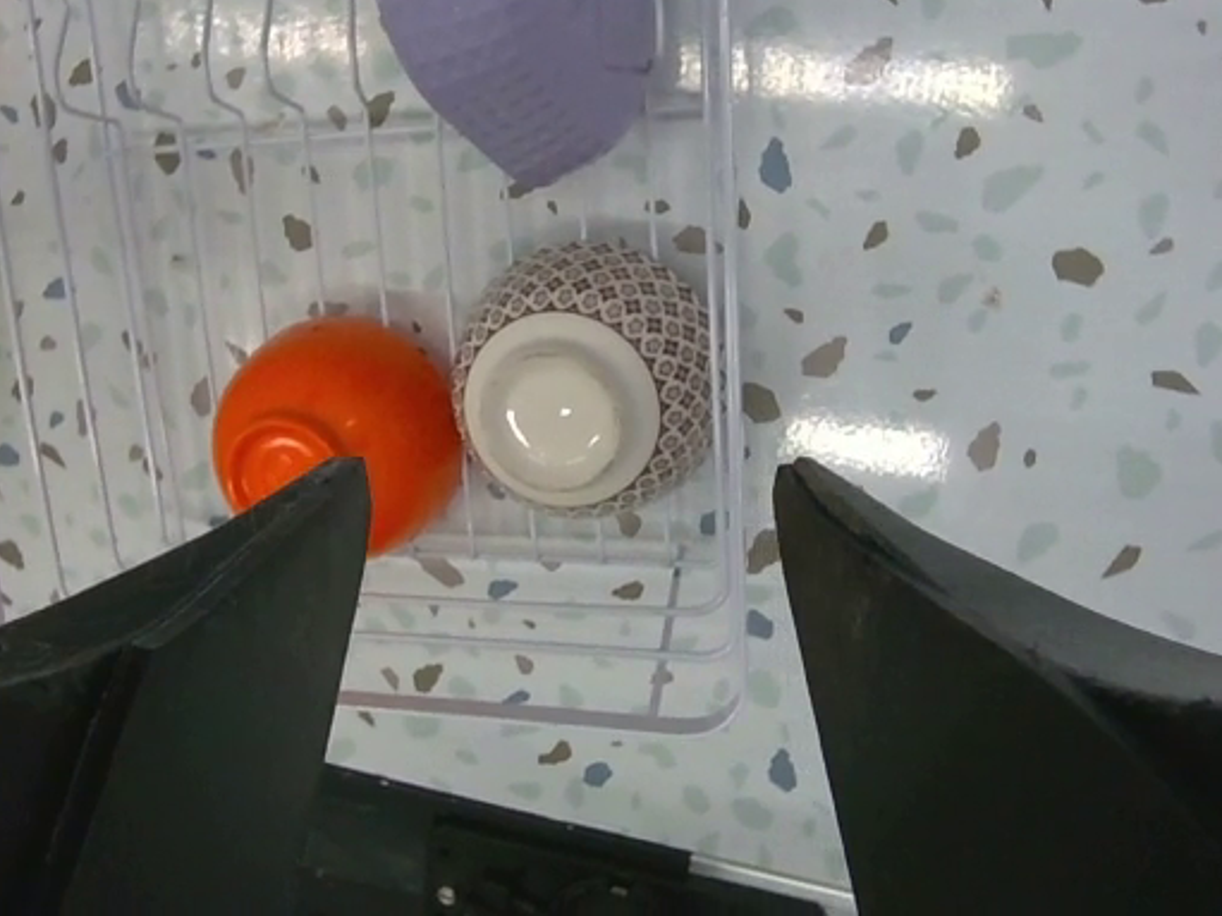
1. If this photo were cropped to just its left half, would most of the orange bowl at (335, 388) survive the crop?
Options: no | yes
yes
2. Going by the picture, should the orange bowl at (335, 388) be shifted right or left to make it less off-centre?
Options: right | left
right
